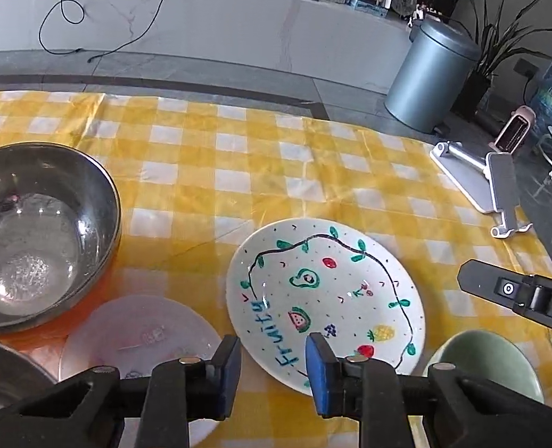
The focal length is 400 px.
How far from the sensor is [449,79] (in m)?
1.183

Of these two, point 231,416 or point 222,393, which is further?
point 231,416

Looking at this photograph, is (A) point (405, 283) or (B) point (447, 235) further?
(B) point (447, 235)

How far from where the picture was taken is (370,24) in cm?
124.6

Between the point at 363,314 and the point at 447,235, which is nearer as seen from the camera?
the point at 363,314

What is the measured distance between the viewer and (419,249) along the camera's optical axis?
0.326 m

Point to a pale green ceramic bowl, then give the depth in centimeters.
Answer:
(484,362), 22.0 centimeters

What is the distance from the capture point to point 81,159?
20.3 centimetres

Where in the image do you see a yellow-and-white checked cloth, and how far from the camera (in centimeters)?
[221, 160], 33.4 centimeters

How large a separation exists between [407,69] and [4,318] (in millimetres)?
1384

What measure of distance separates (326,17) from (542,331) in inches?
47.87

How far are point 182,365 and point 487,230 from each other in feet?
1.230

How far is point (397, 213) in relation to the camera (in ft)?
1.150

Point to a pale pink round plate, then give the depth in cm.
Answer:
(139, 338), 20.6 cm

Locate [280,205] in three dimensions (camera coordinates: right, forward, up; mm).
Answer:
(4, 315, 15)

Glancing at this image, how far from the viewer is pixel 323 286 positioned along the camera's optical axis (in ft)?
0.866

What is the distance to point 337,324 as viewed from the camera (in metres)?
0.246

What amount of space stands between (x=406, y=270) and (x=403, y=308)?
0.154 feet

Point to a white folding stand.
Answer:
(484,181)

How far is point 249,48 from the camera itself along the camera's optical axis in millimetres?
1264

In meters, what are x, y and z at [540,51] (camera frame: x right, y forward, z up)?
(1.319, 1.541, 0.894)
